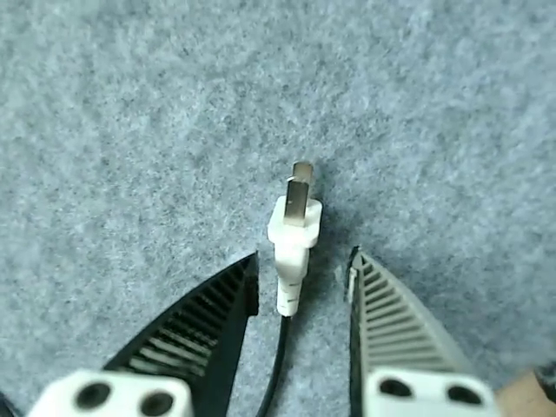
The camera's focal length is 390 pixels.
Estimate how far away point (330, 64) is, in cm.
11.4
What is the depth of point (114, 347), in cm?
16.3
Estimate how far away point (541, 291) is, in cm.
12.9
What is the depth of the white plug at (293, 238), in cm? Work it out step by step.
Actual size ≈ 1.4 cm
Endpoints: (268, 231), (314, 244)
Size in the image = √((314 - 268)² + (244 - 231)²) = 48 px
Depth = focal length · actual size / size in the image = 390 · 1.4 / 48 = 11.4 cm
